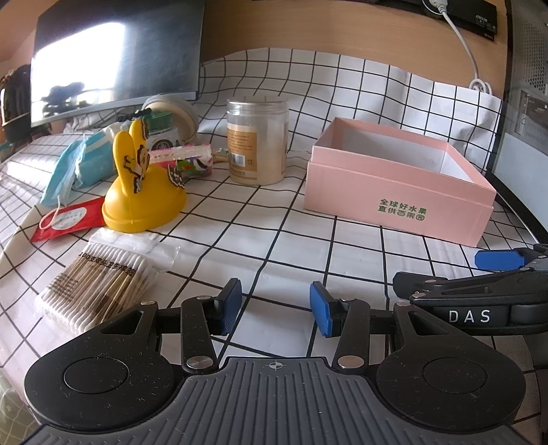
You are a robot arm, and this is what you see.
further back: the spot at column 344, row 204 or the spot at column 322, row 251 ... the spot at column 344, row 204
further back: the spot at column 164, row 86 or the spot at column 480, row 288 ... the spot at column 164, row 86
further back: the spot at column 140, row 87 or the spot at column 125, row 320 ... the spot at column 140, row 87
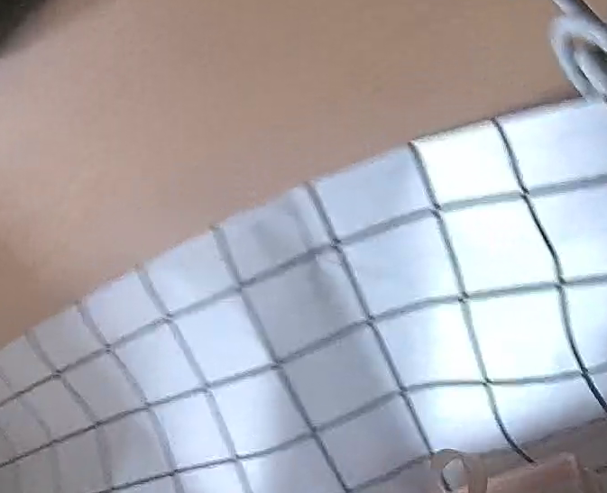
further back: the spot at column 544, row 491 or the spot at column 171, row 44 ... the spot at column 171, row 44
